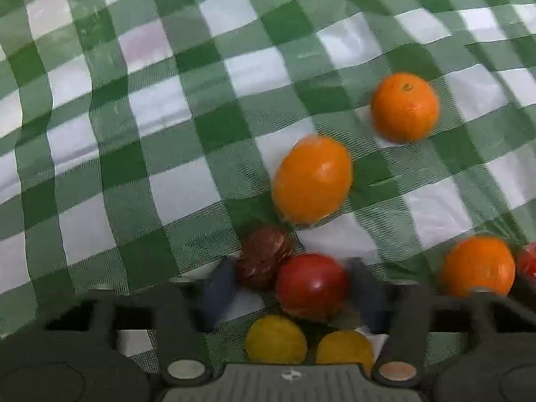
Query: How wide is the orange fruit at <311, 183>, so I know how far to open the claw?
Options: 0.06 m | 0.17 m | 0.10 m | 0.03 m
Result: 0.03 m
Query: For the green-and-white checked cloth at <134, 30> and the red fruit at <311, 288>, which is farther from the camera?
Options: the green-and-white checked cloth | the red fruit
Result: the green-and-white checked cloth
